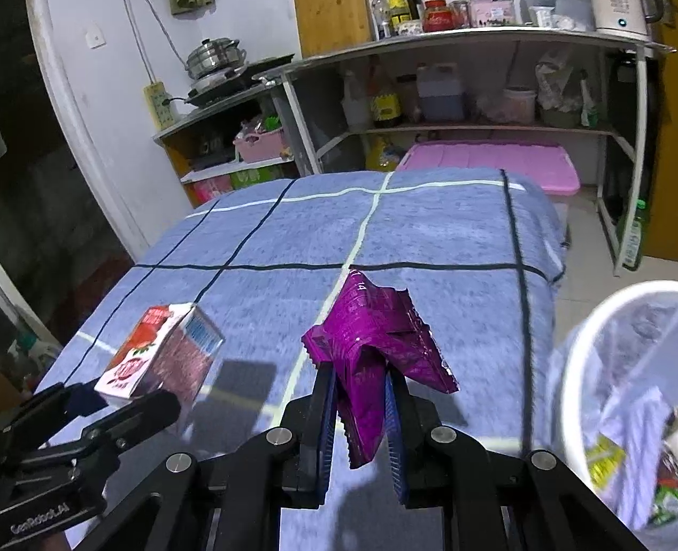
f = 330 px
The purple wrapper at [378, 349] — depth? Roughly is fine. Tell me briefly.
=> Looking through the camera, the purple wrapper at [378, 349] is about 5 inches away.
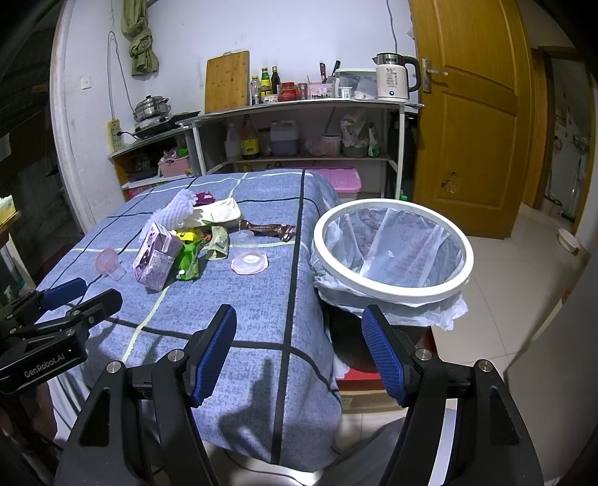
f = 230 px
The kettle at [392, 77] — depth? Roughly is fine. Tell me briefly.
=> Looking through the camera, the kettle at [392, 77] is about 27 inches away.
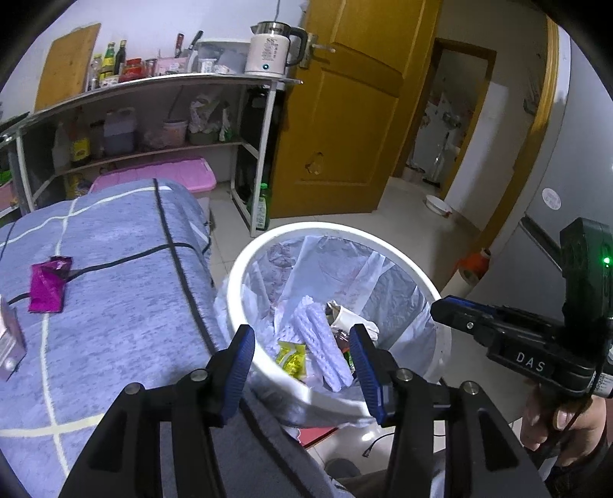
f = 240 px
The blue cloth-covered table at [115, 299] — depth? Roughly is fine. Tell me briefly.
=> Looking through the camera, the blue cloth-covered table at [115, 299] is about 6 inches away.
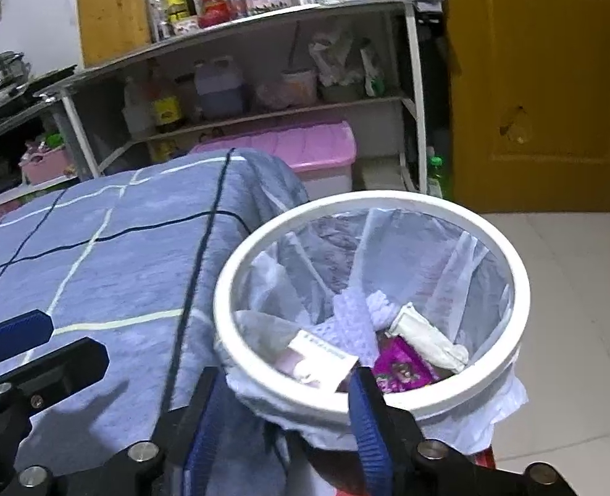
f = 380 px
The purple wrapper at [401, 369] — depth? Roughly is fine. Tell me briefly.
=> Looking through the camera, the purple wrapper at [401, 369] is about 10 inches away.
